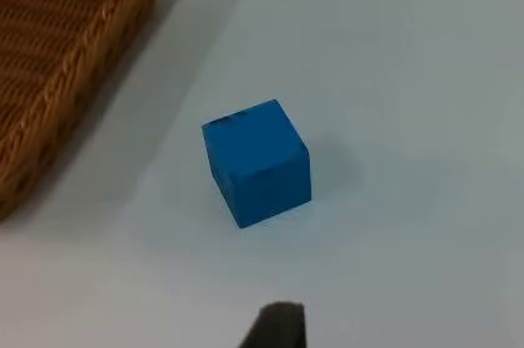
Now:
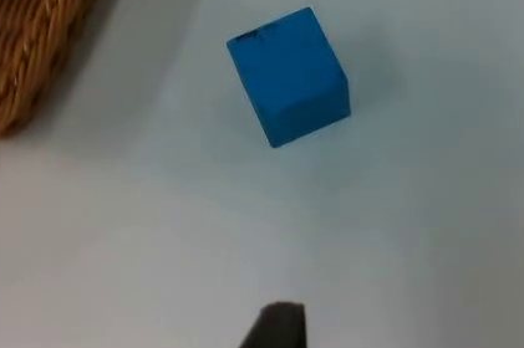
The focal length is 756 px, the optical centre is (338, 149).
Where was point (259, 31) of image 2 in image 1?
[231, 118]
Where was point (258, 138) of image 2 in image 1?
[225, 220]
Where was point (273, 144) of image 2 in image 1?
[239, 224]
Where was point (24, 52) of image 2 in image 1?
[20, 128]
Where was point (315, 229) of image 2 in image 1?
[278, 296]
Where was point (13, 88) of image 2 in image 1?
[6, 156]
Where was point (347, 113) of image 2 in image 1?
[309, 198]
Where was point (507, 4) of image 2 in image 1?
[444, 115]
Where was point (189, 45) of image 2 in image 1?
[166, 149]
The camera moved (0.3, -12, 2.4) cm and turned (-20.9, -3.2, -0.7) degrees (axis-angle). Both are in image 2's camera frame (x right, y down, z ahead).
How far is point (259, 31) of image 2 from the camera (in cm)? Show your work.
In image 1: (231, 118)
Lens distortion: small
Corrected for the turn = (231, 118) rotated by (20.9, 3.2, 0.7) degrees = (269, -176)
Shift in y = -176 − 31 = -207 px
Pixels from centre = -176 − 149 = -325 px
Depth = (focal length × move down − pixels from centre × move ahead) ÷ shift = (756 × (-12) − (-325) × 2.4) ÷ (-207) = (-9072 − (-780)) ÷ (-207) = -8292 ÷ (-207) = 40.1 cm
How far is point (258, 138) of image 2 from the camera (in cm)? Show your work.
In image 1: (225, 220)
Lens distortion: small
Corrected for the turn = (225, 220) rotated by (20.9, 3.2, 0.7) degrees = (266, -62)
Shift in y = -62 − 138 = -200 px
Pixels from centre = -62 − 149 = -211 px
Depth = (focal length × move down − pixels from centre × move ahead) ÷ shift = (756 × (-12) − (-211) × 2.4) ÷ (-200) = (-9072 − (-506.4)) ÷ (-200) = -8565.6 ÷ (-200) = 42.8 cm
